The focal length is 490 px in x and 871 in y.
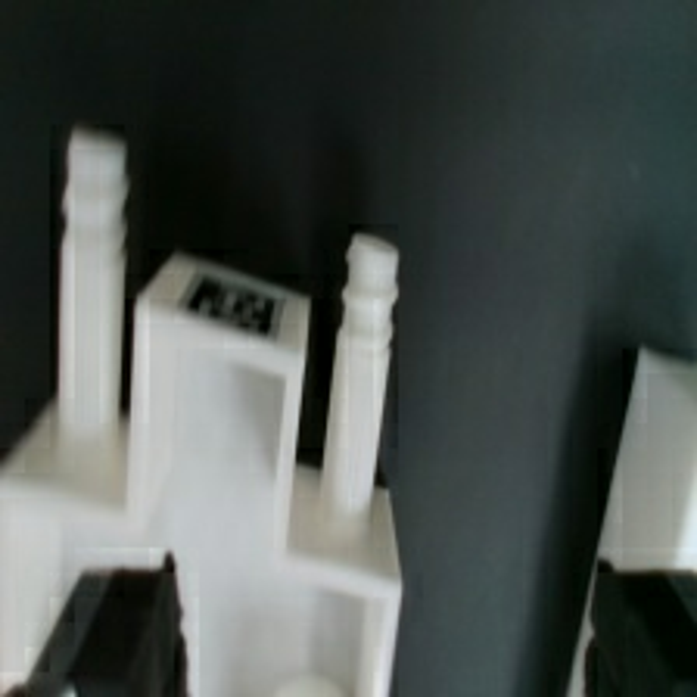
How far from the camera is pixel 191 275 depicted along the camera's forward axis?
0.446ft

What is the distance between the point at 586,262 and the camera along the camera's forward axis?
0.149 metres

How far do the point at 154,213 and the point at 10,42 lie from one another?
4.3cm

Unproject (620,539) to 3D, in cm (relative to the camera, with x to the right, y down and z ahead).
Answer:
(8.3, 3.4, 15.3)

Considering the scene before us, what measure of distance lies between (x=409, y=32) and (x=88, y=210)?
8.7cm

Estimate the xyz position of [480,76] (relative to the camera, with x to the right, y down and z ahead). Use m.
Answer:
(0.036, -0.042, 0.138)

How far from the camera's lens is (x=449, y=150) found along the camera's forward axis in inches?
5.56

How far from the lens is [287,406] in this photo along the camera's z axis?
4.75 inches

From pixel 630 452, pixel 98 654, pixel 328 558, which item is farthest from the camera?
pixel 630 452

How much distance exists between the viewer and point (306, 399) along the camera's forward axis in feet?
0.496

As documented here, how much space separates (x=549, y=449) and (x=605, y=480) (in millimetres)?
20

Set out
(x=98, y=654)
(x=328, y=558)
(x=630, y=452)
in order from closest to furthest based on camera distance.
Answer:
(x=98, y=654), (x=328, y=558), (x=630, y=452)

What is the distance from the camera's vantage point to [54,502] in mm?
123

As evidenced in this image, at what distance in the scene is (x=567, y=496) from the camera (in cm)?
16.1

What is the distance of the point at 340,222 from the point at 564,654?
4.54 inches

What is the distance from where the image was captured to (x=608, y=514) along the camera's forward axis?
15.9 centimetres

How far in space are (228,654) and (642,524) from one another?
0.130 meters

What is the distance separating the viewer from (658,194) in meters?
0.146

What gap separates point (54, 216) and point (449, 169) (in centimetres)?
11.2

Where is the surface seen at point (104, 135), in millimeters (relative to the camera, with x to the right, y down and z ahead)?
(-68, -32, 136)

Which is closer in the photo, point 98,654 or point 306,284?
point 98,654

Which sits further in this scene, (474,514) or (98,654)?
(474,514)
